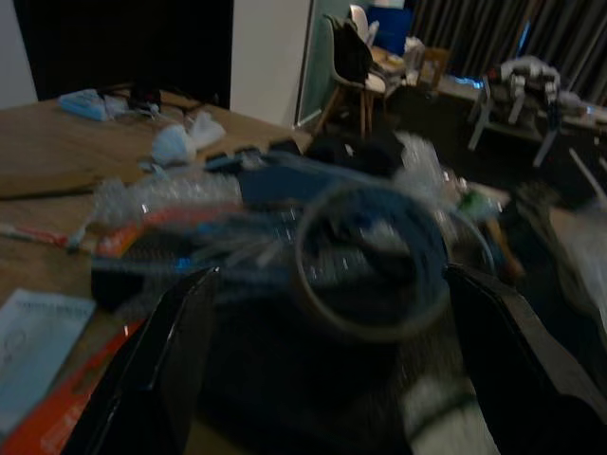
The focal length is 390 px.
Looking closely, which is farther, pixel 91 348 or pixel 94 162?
pixel 94 162

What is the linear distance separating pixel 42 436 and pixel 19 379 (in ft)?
0.159

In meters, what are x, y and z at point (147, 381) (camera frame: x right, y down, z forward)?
(-0.027, 0.027, 0.066)

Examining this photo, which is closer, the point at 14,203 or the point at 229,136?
the point at 14,203

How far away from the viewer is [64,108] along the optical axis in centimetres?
57.5

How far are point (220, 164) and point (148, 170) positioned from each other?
144 mm

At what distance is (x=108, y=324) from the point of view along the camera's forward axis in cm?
25.5

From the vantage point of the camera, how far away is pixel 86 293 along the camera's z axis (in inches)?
10.76

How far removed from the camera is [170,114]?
2.007 ft

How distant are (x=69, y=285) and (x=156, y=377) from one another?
10.03 inches

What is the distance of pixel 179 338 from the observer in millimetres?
79

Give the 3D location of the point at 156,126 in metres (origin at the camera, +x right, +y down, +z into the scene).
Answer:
(-0.214, -0.137, 0.559)

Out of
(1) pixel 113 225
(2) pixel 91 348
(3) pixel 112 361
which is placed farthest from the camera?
(1) pixel 113 225

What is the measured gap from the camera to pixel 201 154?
512mm

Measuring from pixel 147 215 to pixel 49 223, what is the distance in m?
0.118

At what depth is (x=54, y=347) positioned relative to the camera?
237 millimetres

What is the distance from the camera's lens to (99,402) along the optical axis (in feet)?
0.218

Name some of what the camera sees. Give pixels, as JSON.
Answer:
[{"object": "tape roll", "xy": [365, 261]}]
